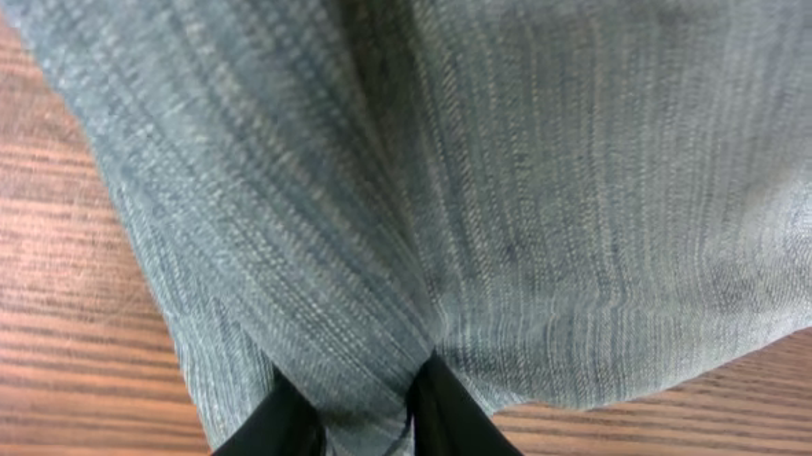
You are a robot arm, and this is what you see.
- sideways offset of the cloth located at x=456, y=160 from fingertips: 1.8cm to the right
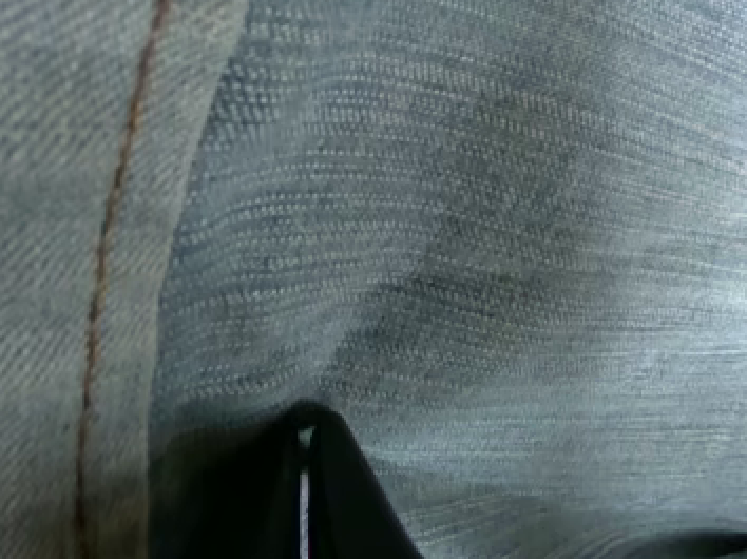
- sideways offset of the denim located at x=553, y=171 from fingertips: 3.6cm to the right
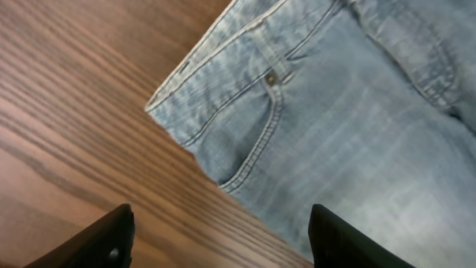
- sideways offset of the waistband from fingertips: 2.4cm to the right
